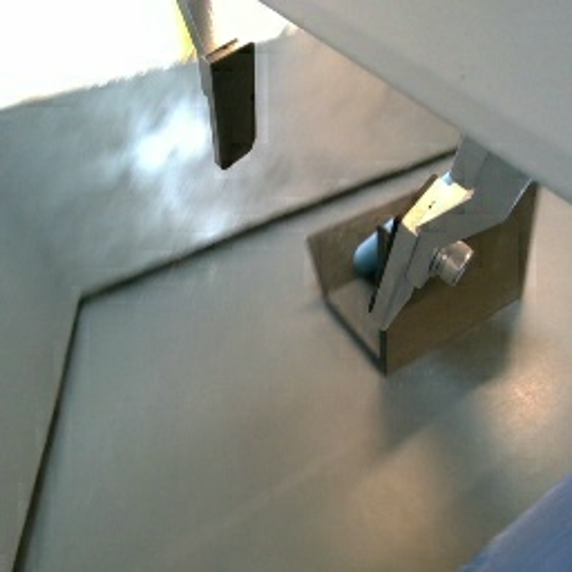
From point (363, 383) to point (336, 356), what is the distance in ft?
0.088

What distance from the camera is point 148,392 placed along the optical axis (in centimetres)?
24.6

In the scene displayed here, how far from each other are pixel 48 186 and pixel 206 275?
193mm

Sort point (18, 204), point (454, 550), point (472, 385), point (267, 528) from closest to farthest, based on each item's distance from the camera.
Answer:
point (454, 550) < point (267, 528) < point (472, 385) < point (18, 204)

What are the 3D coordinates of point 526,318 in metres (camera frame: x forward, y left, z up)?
(0.231, -0.164, -0.015)

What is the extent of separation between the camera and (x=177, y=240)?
0.381m

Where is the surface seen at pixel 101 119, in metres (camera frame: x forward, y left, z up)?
(0.406, 0.208, 0.148)

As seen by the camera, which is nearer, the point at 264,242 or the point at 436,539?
the point at 436,539

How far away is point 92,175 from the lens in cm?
38.6

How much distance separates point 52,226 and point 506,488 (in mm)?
416

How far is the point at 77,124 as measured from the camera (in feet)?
1.311

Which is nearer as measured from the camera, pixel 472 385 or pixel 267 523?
pixel 267 523

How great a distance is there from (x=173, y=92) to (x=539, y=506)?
45.0cm

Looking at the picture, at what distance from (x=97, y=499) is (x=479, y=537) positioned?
0.623ft

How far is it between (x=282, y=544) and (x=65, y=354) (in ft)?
0.741

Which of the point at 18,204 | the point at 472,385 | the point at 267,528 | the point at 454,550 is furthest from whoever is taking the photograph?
the point at 18,204

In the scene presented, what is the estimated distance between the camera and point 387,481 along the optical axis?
169 mm

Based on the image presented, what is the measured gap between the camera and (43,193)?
372 millimetres

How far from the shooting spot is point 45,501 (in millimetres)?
196

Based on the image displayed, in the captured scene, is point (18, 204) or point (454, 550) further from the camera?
point (18, 204)

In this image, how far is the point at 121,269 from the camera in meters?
0.364

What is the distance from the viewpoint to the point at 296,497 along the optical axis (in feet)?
0.565

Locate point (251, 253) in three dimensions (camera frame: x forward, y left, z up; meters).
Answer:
(0.372, 0.030, 0.028)
